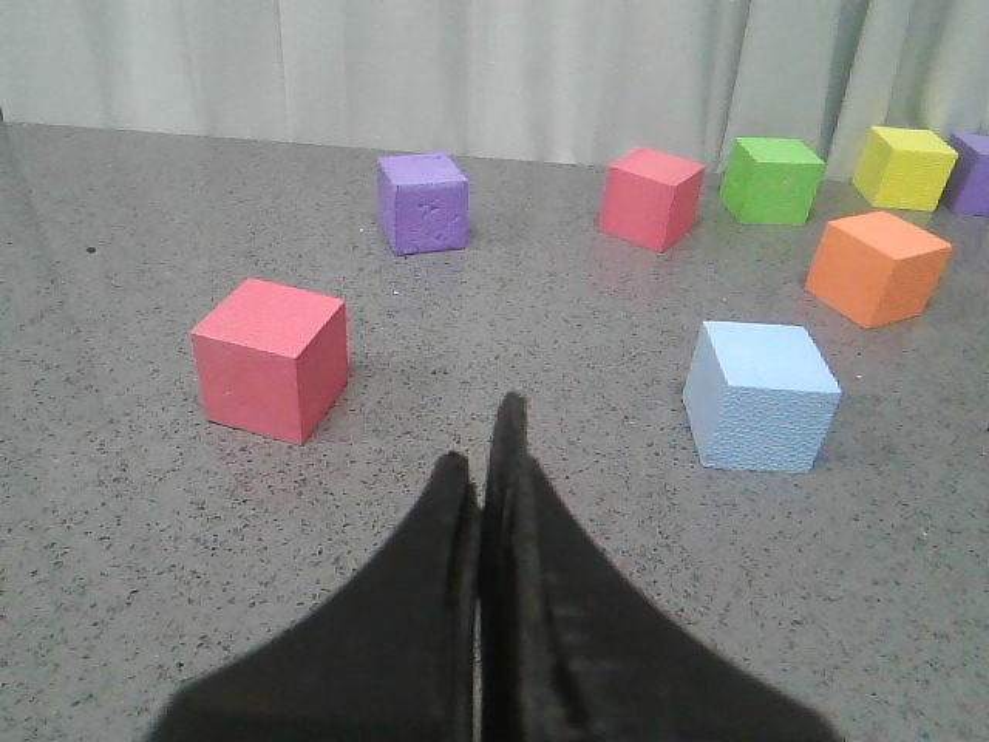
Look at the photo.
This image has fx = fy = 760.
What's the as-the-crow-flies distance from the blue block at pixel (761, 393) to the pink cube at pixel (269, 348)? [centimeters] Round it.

About 25 centimeters

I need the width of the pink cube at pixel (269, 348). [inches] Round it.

About 4 inches

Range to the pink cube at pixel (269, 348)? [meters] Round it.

About 0.39 meters

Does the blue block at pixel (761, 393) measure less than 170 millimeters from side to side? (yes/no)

Yes

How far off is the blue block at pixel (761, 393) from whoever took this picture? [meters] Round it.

About 0.39 meters

